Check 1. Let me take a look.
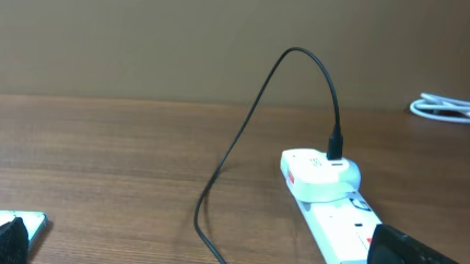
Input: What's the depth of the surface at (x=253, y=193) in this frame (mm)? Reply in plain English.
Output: The depth at the surface at (x=253, y=193) is 420 millimetres.
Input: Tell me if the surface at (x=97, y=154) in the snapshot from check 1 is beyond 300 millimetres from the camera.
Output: yes
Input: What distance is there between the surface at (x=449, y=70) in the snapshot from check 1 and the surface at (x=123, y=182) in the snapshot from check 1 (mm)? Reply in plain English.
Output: distance from the surface at (x=449, y=70) in the snapshot from check 1 to the surface at (x=123, y=182) in the snapshot from check 1 is roughly 561 millimetres
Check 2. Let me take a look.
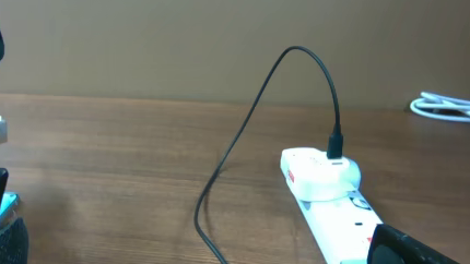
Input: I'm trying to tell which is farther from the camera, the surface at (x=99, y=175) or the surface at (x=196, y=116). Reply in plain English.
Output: Between the surface at (x=99, y=175) and the surface at (x=196, y=116), the one lying at greater depth is the surface at (x=196, y=116).
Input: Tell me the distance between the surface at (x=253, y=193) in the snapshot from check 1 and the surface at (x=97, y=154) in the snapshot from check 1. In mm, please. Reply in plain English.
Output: The vector from the surface at (x=253, y=193) in the snapshot from check 1 to the surface at (x=97, y=154) in the snapshot from check 1 has a length of 216 millimetres.
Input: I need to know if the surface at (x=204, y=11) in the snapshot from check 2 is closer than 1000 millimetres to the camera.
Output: yes
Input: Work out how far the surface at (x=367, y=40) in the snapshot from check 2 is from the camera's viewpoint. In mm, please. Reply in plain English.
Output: The camera's distance to the surface at (x=367, y=40) in the snapshot from check 2 comes out to 601 millimetres.
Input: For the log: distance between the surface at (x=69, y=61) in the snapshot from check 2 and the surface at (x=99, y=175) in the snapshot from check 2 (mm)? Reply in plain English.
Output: The real-world distance between the surface at (x=69, y=61) in the snapshot from check 2 and the surface at (x=99, y=175) in the snapshot from check 2 is approximately 288 millimetres.
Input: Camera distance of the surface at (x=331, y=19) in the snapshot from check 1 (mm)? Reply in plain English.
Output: From the lens, the surface at (x=331, y=19) in the snapshot from check 1 is about 582 millimetres away.
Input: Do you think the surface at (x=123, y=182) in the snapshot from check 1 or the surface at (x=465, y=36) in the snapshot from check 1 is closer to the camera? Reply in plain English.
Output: Checking the surface at (x=123, y=182) in the snapshot from check 1 against the surface at (x=465, y=36) in the snapshot from check 1, the one with less depth is the surface at (x=123, y=182) in the snapshot from check 1.
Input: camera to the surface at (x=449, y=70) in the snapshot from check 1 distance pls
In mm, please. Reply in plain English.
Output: From where the picture was taken, the surface at (x=449, y=70) in the snapshot from check 1 is about 628 millimetres away.
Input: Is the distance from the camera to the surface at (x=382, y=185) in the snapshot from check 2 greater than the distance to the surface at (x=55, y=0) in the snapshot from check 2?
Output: no
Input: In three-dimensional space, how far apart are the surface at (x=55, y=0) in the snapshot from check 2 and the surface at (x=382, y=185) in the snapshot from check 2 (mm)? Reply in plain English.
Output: As the crow flies, the surface at (x=55, y=0) in the snapshot from check 2 to the surface at (x=382, y=185) in the snapshot from check 2 is 568 millimetres.
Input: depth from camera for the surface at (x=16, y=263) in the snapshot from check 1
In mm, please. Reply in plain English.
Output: The surface at (x=16, y=263) in the snapshot from check 1 appears at a camera distance of 86 millimetres.
